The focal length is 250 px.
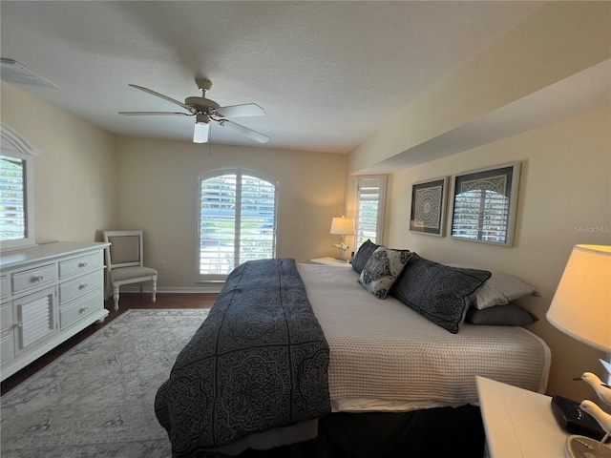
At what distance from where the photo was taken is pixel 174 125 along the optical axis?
3.14 m

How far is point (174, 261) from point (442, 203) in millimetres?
3958

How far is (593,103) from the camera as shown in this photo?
1.29 metres

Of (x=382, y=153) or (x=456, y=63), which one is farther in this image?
(x=382, y=153)

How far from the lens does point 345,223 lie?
385 centimetres

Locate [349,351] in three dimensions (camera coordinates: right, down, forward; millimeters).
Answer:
(234, 646, 1293)

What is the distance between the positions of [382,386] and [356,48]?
1.97 m

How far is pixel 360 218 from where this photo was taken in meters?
4.02

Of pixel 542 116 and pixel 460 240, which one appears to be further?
pixel 460 240

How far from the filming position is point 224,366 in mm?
1163

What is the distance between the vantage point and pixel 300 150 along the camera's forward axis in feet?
13.8

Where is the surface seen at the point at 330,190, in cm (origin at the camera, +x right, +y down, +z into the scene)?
(45, -69, 441)

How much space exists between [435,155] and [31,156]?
4.00 metres

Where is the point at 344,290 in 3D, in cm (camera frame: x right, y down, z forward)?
(35, 56, 222)

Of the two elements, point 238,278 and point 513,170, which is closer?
point 513,170

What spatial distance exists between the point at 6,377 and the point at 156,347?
37.8 inches

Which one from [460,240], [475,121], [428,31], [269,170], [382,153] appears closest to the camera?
[428,31]

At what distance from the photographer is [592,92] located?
1.19m

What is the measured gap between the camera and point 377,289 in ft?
6.88

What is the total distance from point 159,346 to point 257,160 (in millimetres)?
2939

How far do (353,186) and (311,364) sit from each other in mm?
3312

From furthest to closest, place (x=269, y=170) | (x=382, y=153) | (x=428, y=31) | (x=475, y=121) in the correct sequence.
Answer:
(x=269, y=170), (x=382, y=153), (x=475, y=121), (x=428, y=31)

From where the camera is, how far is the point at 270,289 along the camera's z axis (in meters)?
1.98
